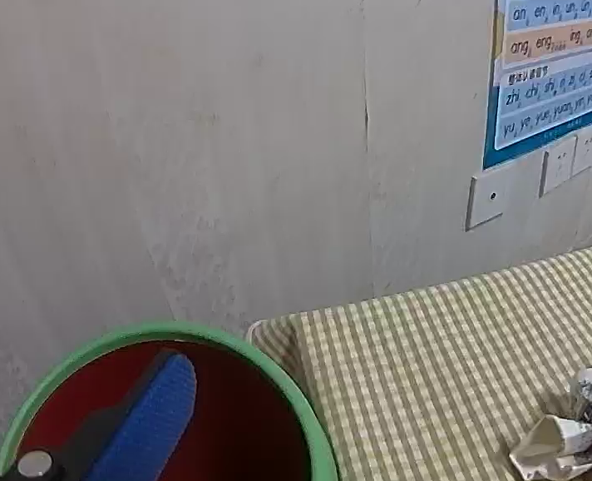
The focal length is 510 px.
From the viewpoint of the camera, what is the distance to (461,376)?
35.4 centimetres

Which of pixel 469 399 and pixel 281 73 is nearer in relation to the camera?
pixel 469 399

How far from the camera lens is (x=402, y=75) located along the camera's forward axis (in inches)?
21.20

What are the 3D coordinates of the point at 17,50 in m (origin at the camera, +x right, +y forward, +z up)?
(-0.229, 0.344, 0.142)

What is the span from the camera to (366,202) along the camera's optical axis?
23.98 inches

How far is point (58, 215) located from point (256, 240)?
0.22m

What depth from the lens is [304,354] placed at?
0.40m

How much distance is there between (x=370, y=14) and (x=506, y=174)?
1.208ft

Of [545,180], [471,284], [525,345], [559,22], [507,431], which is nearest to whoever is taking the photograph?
[507,431]

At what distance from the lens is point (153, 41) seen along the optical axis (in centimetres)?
39.8

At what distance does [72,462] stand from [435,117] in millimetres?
586

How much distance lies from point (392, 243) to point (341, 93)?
236 mm

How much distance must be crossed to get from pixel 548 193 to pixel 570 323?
1.688ft

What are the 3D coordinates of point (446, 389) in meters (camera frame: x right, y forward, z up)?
(0.105, 0.347, -0.108)

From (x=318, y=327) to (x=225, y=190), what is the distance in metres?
0.17

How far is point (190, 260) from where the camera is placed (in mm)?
528

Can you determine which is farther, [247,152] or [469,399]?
[247,152]

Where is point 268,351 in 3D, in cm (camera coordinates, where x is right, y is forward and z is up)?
(-2.7, 44.8, -9.8)

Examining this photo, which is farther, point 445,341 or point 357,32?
point 357,32

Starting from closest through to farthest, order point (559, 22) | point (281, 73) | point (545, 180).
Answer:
point (281, 73) → point (559, 22) → point (545, 180)

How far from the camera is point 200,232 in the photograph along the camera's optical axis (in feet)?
1.70

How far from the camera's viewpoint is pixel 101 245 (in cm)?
46.9

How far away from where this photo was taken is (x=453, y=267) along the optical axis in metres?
0.77
